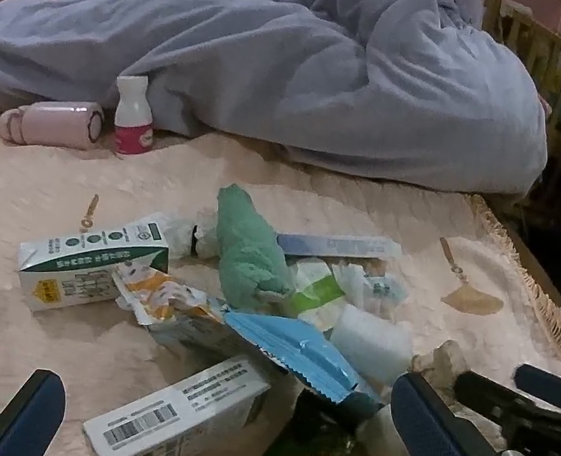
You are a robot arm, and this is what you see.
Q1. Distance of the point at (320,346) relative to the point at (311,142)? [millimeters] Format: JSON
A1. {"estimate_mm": 304}

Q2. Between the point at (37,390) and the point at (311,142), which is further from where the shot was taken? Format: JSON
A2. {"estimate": "point at (311,142)"}

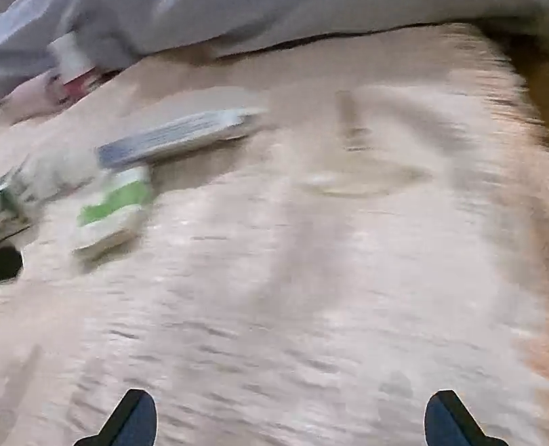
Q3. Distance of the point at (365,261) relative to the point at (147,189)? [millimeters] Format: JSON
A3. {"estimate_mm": 171}

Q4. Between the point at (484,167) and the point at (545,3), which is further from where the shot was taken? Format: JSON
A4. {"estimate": "point at (545,3)"}

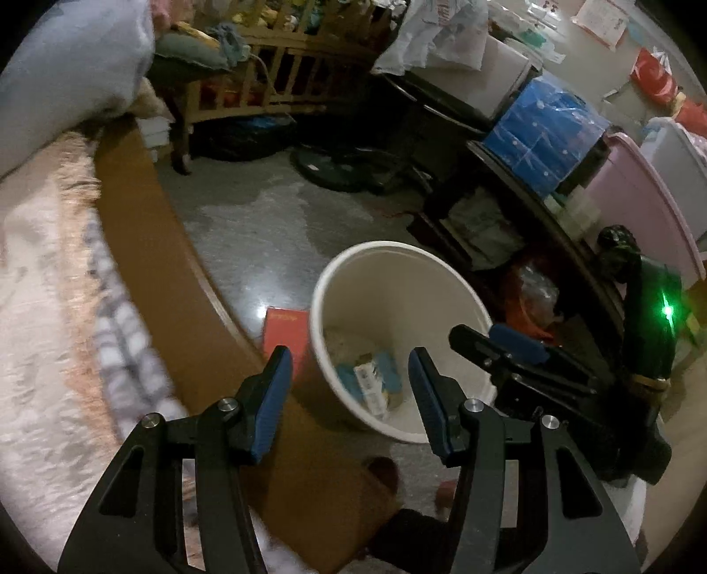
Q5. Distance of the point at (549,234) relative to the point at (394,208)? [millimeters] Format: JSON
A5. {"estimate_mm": 622}

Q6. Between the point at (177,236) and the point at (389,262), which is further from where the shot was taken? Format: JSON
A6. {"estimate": "point at (389,262)"}

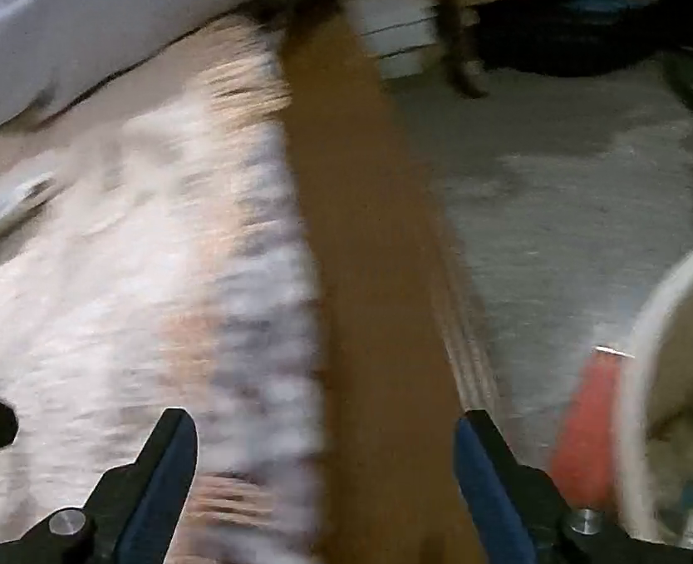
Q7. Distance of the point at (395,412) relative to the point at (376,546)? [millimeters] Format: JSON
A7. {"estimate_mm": 44}

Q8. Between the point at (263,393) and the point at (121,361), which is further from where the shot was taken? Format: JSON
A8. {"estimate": "point at (121,361)"}

